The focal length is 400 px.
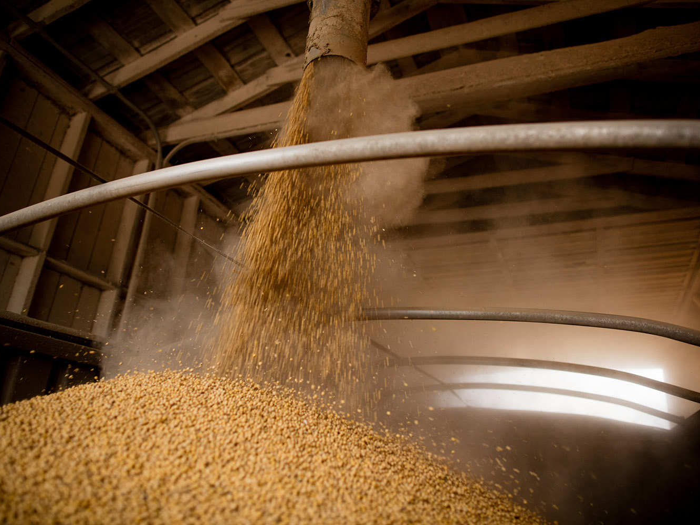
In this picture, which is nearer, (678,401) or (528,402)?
(528,402)

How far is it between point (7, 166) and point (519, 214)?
13.8 feet

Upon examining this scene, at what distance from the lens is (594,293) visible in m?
5.84

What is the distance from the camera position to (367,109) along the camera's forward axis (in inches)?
69.8

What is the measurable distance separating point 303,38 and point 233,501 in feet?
10.4

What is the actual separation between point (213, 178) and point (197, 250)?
3249 millimetres

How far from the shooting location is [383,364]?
2663 mm

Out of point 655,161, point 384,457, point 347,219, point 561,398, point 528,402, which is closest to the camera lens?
point 384,457

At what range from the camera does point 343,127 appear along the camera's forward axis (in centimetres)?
161

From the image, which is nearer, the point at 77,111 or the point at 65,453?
the point at 65,453

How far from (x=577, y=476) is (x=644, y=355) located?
7.35 meters

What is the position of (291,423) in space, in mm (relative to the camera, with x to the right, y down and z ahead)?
(-165, 456, 1147)

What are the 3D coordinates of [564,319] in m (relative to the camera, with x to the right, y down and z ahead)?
(0.91, 0.24, 1.69)

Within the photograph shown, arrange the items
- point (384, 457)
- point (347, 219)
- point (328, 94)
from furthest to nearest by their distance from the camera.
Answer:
point (347, 219)
point (328, 94)
point (384, 457)

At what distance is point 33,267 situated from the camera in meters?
2.60

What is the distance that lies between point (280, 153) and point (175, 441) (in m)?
0.71

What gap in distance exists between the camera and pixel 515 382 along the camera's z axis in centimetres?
545

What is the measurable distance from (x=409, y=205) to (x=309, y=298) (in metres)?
2.06

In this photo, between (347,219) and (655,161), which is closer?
(347,219)

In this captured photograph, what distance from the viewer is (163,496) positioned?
785 mm

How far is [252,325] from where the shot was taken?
1.61m

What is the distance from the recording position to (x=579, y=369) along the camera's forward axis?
6.39 feet

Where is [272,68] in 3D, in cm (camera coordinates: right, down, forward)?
(-60, -151, 316)
